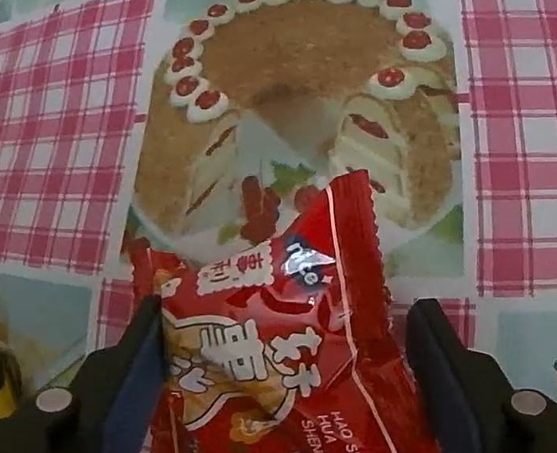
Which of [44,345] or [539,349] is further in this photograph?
[44,345]

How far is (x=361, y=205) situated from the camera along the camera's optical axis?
0.345 feet

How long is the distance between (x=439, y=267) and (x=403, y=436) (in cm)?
5.3

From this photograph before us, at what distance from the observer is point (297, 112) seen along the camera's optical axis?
0.157m

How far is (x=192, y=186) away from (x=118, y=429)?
0.318 ft

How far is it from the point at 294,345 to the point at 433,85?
9.3 cm

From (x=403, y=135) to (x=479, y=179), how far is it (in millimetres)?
27

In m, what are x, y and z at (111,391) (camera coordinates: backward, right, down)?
(-0.083, -0.030, 0.031)

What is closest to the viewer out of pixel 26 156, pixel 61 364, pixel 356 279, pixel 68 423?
pixel 68 423

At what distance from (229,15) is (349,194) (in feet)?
0.344

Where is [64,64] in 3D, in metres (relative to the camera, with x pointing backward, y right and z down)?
(-0.197, -0.097, -0.071)

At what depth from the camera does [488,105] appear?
13.7 centimetres

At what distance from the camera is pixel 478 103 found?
138 millimetres

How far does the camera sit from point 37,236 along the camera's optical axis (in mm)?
180

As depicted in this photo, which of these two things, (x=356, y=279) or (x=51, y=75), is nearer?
(x=356, y=279)

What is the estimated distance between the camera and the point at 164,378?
10.8cm

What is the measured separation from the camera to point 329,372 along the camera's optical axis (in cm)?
9.9

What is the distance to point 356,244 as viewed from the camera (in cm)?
10.3

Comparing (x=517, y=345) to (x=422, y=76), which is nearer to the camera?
(x=517, y=345)

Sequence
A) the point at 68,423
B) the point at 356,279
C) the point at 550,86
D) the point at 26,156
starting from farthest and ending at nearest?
1. the point at 26,156
2. the point at 550,86
3. the point at 356,279
4. the point at 68,423

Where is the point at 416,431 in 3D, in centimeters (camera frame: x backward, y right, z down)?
(-9.4, 2.8, 4.3)

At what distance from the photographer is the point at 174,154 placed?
16.8cm

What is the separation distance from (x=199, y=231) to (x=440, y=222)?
0.246 ft
